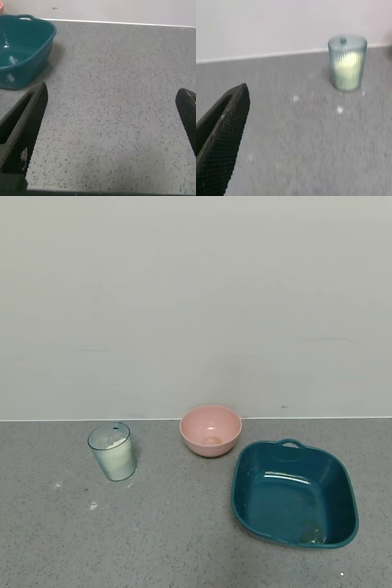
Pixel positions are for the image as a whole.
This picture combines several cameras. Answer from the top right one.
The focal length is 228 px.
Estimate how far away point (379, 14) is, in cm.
64.1
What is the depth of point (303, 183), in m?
0.367
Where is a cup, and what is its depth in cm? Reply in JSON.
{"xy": [346, 62], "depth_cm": 48.3}
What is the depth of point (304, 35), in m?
0.674
